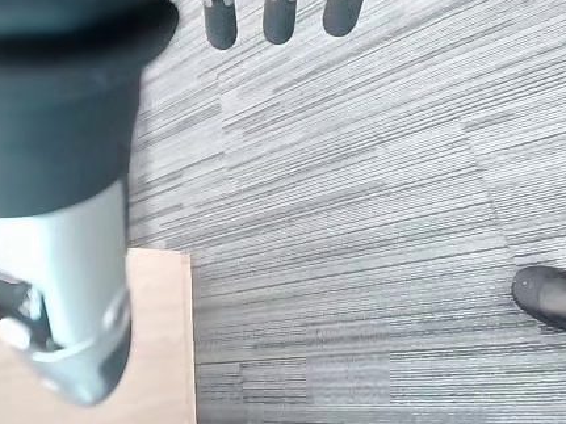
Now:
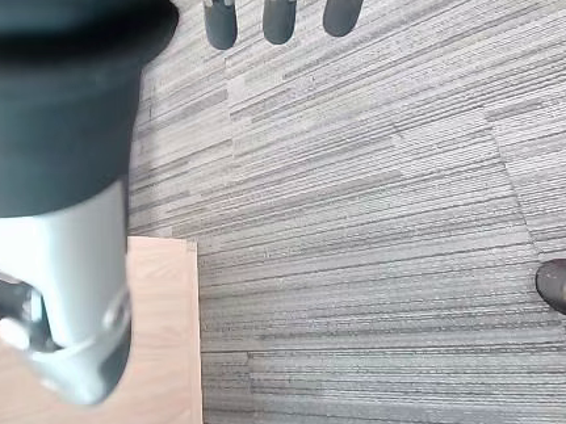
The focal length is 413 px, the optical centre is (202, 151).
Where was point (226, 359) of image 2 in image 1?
[219, 369]
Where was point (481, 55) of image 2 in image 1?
[458, 69]
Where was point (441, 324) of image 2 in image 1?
[425, 328]
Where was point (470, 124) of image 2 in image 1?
[449, 134]
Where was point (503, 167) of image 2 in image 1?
[480, 175]
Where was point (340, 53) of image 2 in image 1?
[327, 68]
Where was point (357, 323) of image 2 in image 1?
[346, 329]
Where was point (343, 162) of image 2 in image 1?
[330, 172]
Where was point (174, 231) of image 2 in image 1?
[168, 244]
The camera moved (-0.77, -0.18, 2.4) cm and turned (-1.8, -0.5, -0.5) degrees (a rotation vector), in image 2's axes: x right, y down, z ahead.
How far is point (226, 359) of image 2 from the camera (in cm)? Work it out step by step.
In image 1: (219, 369)
Lens distortion: small
Corrected for the turn = (219, 369) rotated by (1.8, 0.5, 0.5) degrees = (220, 353)
Shift in x = 220 - 226 = -6 px, too small to triangulate
Depth ~ 71.7 cm
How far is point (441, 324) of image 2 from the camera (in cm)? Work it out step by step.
In image 1: (425, 328)
Lens distortion: small
Corrected for the turn = (425, 328) rotated by (1.8, 0.5, 0.5) degrees = (425, 316)
Shift in x = 425 - 441 = -16 px
Pixels from centre = 425 - 202 = 223 px
Depth = (focal length * move right - pixels from centre * move ahead) / shift = (413 * (-0.77) - 223 * 2.4) / (-16) = (-318.01 - 535.2) / (-16) = -853.21 / (-16) = 53.3 cm
